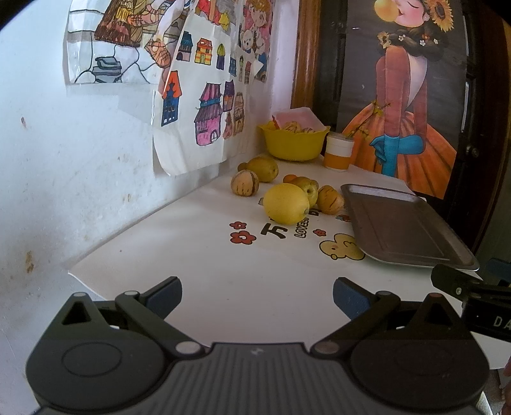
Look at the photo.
Q1. To drag the metal tray located at x=396, y=228 toward the middle of the image, which side of it do you hold, right or left?
A1. Left.

Q2. Which way, right or left, should you tell someone standing in front of the camera and facing it to turn so the metal tray located at x=396, y=228 is straight ahead?
A2. Left.

